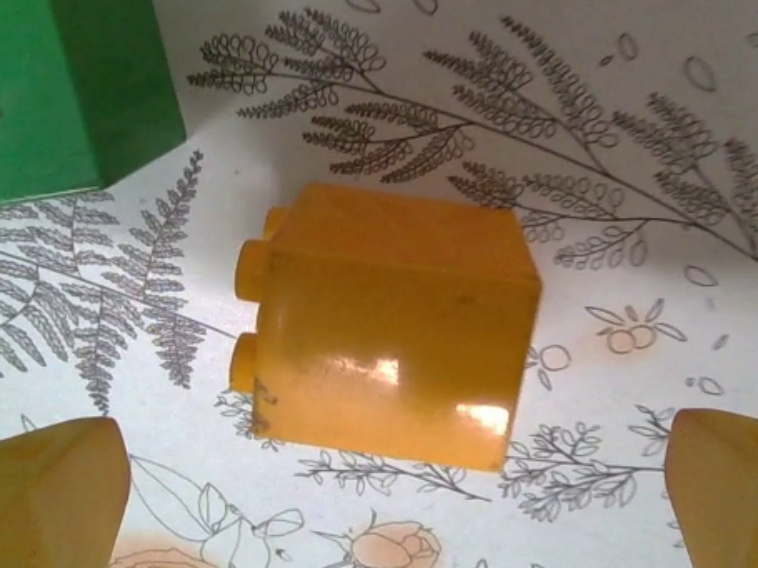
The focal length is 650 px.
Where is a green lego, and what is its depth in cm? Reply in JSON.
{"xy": [2, 50], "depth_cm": 8.2}
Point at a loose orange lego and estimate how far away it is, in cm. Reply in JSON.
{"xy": [392, 323], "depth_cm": 9.1}
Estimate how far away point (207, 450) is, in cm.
13.6
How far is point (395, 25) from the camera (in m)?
0.11
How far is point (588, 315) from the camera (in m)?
0.12
